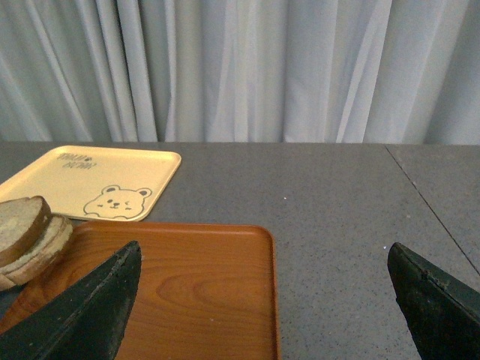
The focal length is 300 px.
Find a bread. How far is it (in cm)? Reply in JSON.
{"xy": [52, 243], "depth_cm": 34.2}
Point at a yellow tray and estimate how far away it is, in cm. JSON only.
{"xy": [87, 183], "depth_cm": 56.7}
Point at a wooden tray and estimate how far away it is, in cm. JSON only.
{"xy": [205, 305], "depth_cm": 34.4}
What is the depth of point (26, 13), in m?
0.581
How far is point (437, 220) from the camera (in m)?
0.469
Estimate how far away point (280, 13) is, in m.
0.561
